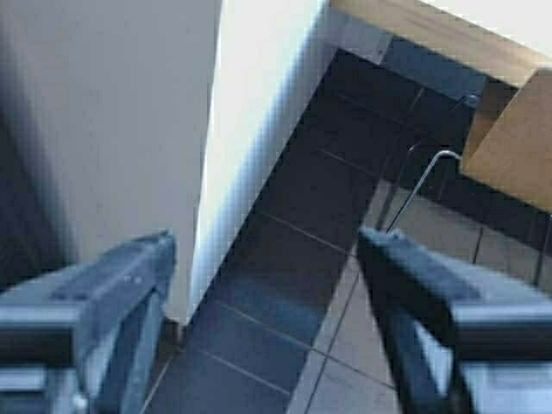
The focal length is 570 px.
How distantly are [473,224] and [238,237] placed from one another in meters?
0.65

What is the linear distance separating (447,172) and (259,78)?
1041 millimetres

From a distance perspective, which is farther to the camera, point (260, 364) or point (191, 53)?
point (260, 364)

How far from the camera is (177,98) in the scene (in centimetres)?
56.4

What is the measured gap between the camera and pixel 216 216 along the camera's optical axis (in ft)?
2.94

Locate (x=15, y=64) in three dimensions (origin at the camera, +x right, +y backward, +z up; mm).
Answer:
(-286, -626, 176)

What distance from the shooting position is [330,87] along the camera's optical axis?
1.68 meters

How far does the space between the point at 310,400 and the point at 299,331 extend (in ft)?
0.52

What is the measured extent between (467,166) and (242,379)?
649 mm

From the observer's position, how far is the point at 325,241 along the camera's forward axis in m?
1.46

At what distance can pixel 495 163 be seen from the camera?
3.456ft

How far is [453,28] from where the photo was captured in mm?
942

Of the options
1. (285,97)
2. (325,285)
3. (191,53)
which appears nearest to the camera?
(191,53)

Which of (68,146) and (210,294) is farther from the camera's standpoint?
(210,294)

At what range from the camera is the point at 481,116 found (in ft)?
4.13

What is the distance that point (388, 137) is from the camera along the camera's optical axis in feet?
5.46

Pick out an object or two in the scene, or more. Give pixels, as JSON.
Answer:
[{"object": "chrome leg", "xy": [425, 176]}]

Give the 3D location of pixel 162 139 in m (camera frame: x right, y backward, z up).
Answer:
(-0.127, -0.634, 0.095)
